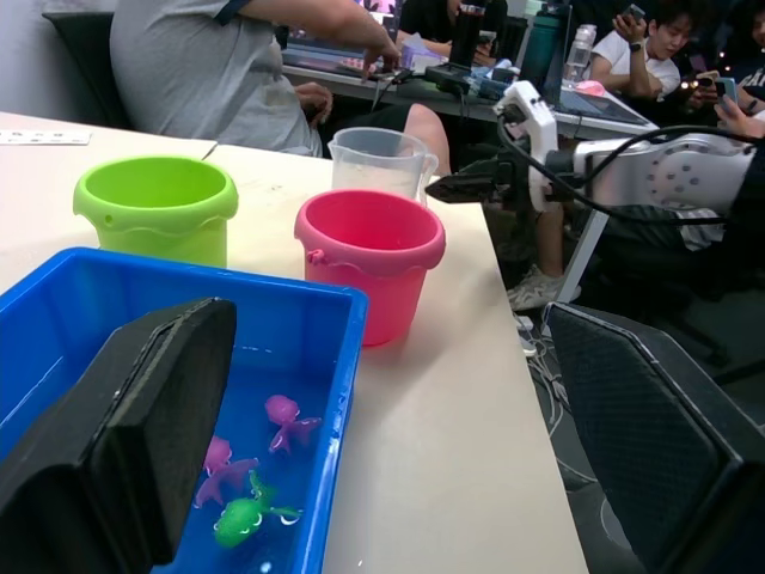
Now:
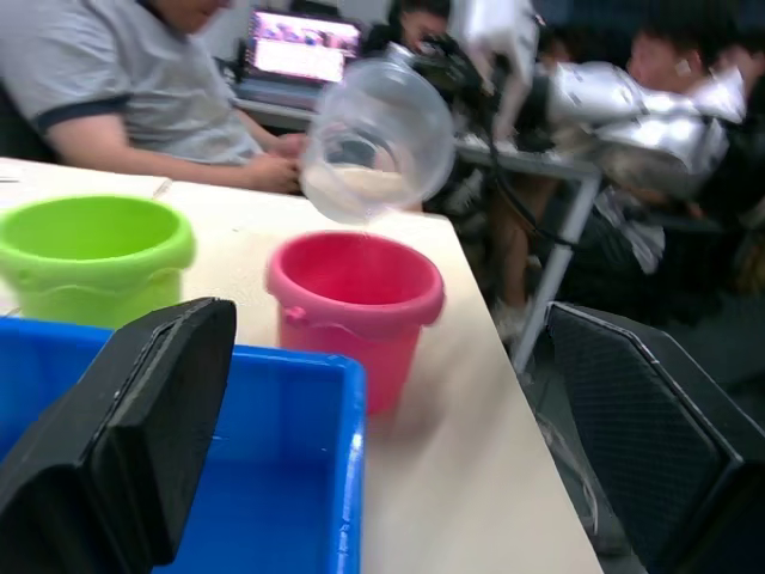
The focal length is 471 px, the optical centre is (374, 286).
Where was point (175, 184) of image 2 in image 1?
[221, 147]
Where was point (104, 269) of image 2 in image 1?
[166, 215]
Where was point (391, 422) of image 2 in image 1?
[398, 351]
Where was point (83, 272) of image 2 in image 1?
[150, 217]
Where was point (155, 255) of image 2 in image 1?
[206, 204]
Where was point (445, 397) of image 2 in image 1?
[447, 334]
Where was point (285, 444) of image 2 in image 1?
[306, 356]
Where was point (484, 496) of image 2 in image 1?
[469, 410]
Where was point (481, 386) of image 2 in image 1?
[481, 327]
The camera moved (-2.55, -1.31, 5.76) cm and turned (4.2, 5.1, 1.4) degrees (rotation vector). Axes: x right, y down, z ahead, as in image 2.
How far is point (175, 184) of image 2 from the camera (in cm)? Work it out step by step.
In image 1: (221, 147)
Lens distortion: small
Corrected for the turn = (221, 147) rotated by (-4.2, -5.1, -1.4) degrees = (173, 184)
Parallax in x = 173 - 175 = -2 px, too small to triangulate
Depth by eye ≈ 73.3 cm
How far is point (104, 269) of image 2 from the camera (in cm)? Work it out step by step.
In image 1: (166, 215)
Lens distortion: small
Corrected for the turn = (166, 215) rotated by (-4.2, -5.1, -1.4) degrees = (114, 253)
Parallax in y = 253 - 269 = -16 px
Pixels from centre = 253 - 286 = -33 px
Depth = (focal length · move down - pixels from centre · move ahead) / parallax = (471 · (-1.31) - (-33) · 5.76) / (-16) = (-617.01 - (-190.08)) / (-16) = -426.93 / (-16) = 26.7 cm
